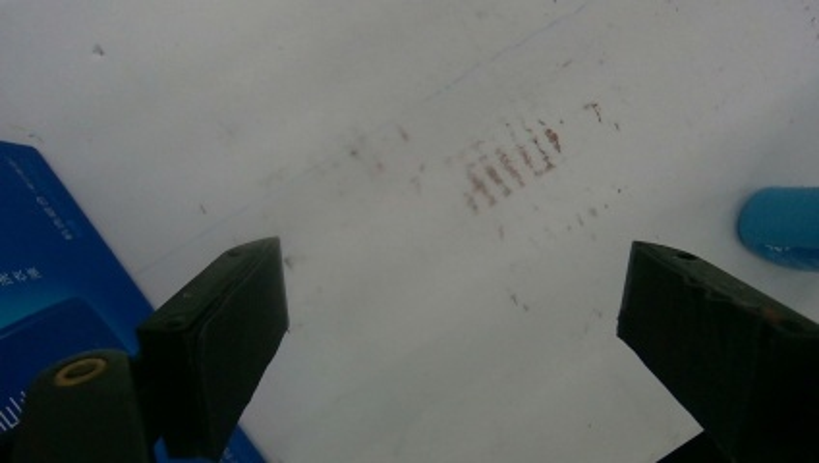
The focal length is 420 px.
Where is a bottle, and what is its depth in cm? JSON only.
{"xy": [783, 226], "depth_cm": 25.3}
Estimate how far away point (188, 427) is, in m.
0.066
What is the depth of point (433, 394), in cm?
27.2
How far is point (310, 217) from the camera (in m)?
0.251
